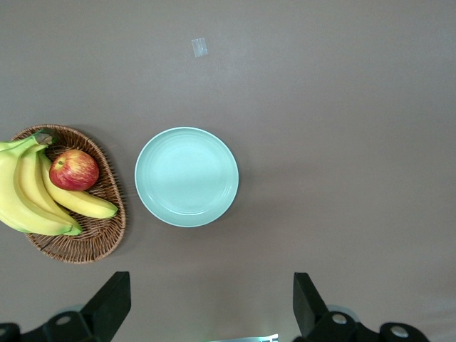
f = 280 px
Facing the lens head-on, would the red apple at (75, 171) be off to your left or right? right
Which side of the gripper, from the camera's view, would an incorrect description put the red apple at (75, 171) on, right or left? right
